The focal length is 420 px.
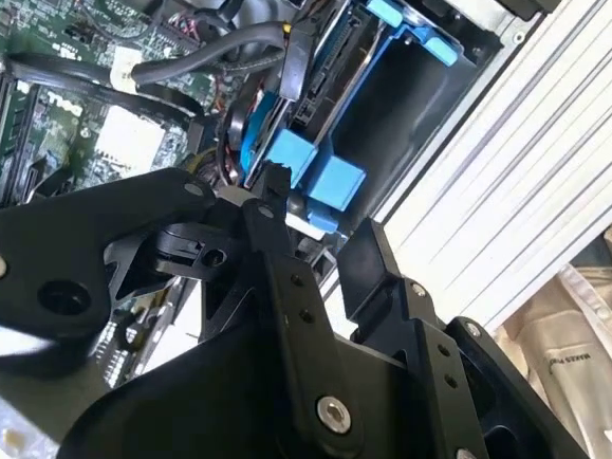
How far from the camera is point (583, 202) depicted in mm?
411

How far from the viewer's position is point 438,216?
1.360ft

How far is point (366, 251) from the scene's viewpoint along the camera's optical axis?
0.141 m

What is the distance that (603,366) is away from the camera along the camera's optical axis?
0.562 meters

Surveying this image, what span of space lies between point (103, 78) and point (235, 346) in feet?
0.569

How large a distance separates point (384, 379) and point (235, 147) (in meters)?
0.207

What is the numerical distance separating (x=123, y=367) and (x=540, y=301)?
0.604m

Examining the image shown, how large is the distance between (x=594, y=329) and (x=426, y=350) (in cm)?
63.7

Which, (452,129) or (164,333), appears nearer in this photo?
(452,129)

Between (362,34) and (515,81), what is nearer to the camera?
(362,34)

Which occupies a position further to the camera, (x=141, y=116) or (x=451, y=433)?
(x=141, y=116)

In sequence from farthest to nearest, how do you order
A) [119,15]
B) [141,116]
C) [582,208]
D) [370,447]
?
[582,208] > [141,116] > [119,15] > [370,447]

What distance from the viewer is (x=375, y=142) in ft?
0.904

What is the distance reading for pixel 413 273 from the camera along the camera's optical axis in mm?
449

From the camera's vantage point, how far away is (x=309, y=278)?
3.59 inches

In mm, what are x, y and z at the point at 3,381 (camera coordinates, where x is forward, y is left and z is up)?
(58, 42, -21)

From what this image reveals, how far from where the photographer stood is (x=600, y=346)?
0.573 m

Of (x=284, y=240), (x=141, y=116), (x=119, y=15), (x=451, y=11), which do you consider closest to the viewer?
(x=284, y=240)

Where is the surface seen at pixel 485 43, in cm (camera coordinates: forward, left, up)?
(18.8, -8.2, 8.4)

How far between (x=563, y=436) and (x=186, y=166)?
259mm

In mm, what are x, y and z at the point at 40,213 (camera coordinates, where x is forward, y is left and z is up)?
(74, 47, 3)

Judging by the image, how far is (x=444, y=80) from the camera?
228 mm

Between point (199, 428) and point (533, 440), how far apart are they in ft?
0.231
